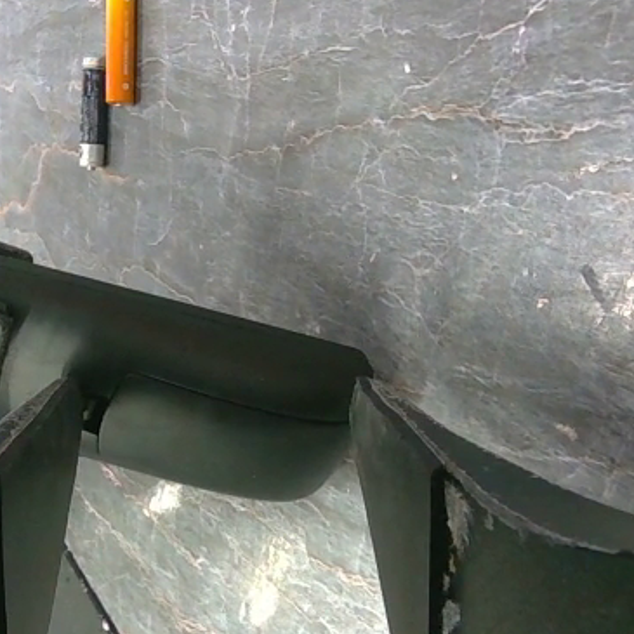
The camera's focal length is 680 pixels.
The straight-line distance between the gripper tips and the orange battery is 0.162 m.
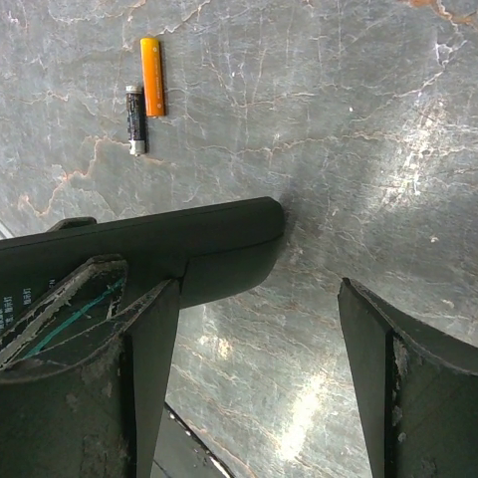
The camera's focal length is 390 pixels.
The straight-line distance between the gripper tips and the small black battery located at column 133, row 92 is 0.160 m.
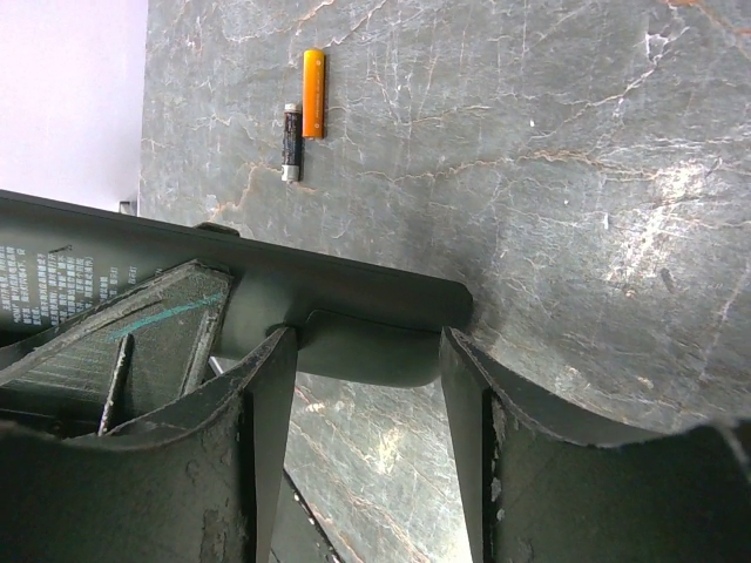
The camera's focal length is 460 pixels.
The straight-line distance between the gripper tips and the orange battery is 0.153 m.
